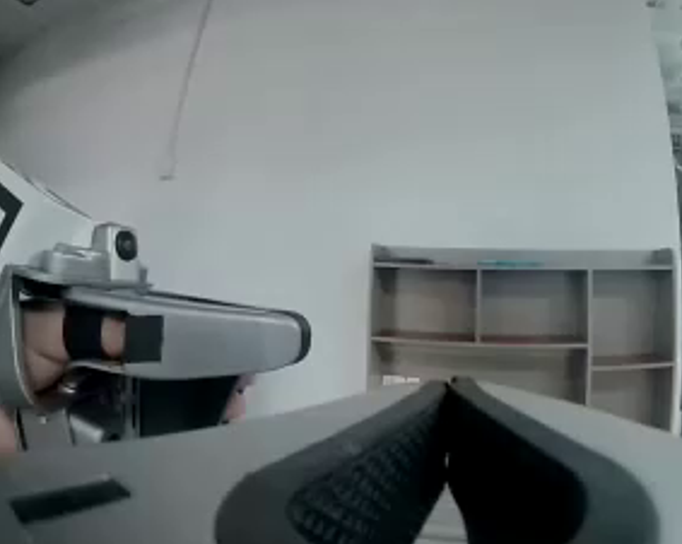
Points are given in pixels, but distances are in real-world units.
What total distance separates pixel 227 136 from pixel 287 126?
0.29 m

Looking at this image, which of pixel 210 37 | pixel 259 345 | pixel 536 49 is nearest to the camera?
pixel 259 345

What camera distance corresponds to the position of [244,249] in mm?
1430

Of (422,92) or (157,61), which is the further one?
(157,61)

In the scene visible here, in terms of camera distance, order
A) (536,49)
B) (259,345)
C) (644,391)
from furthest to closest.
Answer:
(536,49)
(644,391)
(259,345)

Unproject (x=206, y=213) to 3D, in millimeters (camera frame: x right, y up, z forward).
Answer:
(-553, 224, 1514)

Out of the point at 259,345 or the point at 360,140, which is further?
the point at 360,140

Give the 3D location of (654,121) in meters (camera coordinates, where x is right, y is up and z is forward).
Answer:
(1.019, 0.488, 0.835)

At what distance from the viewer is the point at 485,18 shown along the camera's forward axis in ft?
3.52

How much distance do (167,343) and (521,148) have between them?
1162 millimetres

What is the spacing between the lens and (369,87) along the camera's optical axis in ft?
4.08

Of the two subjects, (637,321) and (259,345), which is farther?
(637,321)

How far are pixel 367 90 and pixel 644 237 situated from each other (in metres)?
1.11

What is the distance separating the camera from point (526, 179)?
3.352ft

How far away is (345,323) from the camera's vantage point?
1.26 meters

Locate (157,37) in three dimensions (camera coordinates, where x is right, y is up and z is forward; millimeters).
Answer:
(-1074, 1189, 1755)

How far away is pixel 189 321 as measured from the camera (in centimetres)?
16.3

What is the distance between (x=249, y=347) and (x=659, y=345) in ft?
3.89

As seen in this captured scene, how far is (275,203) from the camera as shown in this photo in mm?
1381

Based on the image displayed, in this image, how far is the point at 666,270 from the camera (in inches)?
30.50

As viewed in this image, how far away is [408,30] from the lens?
3.911ft

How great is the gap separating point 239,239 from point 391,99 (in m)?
0.77

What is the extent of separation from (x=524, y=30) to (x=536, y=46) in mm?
89
